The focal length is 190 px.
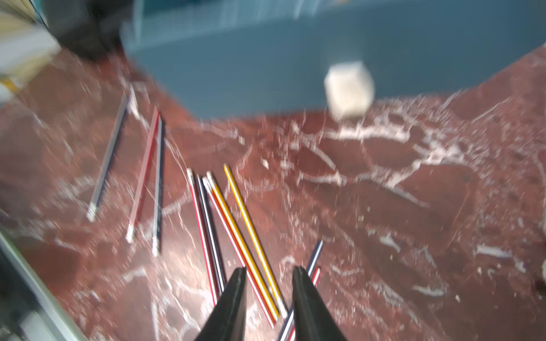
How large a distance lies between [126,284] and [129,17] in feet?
1.284

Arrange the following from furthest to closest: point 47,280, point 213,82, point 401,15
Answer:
point 47,280, point 213,82, point 401,15

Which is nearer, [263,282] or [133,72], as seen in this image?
[263,282]

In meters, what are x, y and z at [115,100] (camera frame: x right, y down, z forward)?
(-0.263, -0.108, 0.330)

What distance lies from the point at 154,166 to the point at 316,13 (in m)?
0.296

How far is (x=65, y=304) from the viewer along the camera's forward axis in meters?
0.251

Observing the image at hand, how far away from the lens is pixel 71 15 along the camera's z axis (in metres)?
0.298

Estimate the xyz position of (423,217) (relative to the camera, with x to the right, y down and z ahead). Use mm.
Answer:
(195, 58, 239)

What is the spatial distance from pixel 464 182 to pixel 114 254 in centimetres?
47.2

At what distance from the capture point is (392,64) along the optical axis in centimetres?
9.4

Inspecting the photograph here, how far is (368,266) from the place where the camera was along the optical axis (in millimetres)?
231

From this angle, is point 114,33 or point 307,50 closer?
point 307,50

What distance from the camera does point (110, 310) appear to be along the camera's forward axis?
24.4 centimetres

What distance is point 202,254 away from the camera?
0.252m

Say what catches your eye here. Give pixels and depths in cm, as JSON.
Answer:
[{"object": "yellow pencil", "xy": [244, 245], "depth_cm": 24.6}]

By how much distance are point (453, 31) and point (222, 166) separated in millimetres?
253

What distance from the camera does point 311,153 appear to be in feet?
0.899

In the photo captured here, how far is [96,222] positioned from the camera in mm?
276
